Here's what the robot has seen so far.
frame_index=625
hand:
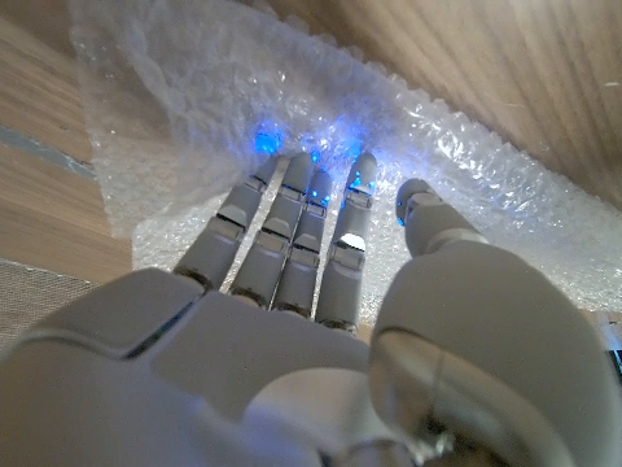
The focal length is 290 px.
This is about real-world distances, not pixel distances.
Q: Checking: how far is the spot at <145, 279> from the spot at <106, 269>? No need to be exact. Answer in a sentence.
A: A string stretched from the spot at <145, 279> to the spot at <106, 269> would measure 0.34 m.
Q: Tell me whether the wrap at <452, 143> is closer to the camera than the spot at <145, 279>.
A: No
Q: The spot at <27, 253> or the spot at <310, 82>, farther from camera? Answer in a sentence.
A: Of the pair the spot at <27, 253> and the spot at <310, 82>, the one farther out is the spot at <27, 253>.
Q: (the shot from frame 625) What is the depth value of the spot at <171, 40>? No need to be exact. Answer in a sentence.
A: Seen from the camera, the spot at <171, 40> lies at a depth of 0.11 m.
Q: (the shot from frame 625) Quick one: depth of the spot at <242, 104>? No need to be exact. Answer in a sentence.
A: The estimated depth of the spot at <242, 104> from the camera is 0.13 m.
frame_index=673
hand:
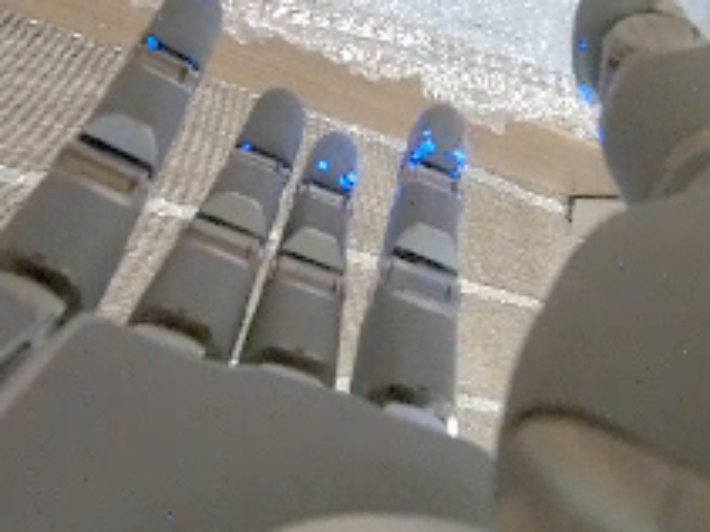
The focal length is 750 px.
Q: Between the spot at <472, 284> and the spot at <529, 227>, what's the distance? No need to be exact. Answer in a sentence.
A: The segment joining the spot at <472, 284> and the spot at <529, 227> has a length of 0.10 m.
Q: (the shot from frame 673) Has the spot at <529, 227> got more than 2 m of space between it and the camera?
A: No
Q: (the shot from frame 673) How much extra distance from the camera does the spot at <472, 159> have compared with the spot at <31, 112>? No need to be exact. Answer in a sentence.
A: Relative to the spot at <31, 112>, the spot at <472, 159> is further back by 0.22 m.
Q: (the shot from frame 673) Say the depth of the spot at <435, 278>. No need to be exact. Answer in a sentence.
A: The spot at <435, 278> appears at a camera distance of 0.12 m.
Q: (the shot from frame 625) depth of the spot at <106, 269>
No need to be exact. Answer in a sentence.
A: Looking through the camera, the spot at <106, 269> is about 0.34 m away.
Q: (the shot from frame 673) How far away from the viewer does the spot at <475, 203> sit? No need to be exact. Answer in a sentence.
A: The spot at <475, 203> lies at roughly 0.78 m from the camera.
